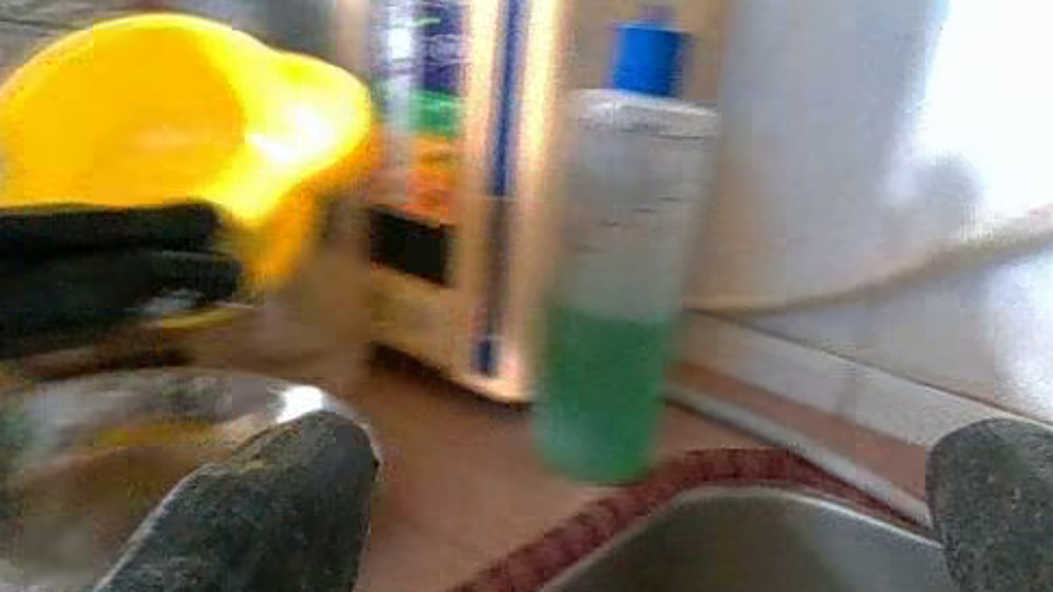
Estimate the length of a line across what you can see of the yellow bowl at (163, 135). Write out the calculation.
Actual size ~ 12.1 cm
Endpoints: (0, 85), (341, 190)
Size in pixels = sqrt((341 - 0)**2 + (190 - 85)**2) = 357 px
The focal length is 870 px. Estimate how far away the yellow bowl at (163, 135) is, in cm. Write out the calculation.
Depth = focal length * actual size / size in pixels = 870 * 12.1 / 357 = 29.5 cm
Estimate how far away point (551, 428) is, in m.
0.401
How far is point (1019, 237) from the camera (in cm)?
43.6
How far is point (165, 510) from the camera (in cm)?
7.0
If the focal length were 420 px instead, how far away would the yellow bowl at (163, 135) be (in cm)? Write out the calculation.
Depth = focal length * actual size / size in pixels = 420 * 12.1 / 357 = 14.2 cm
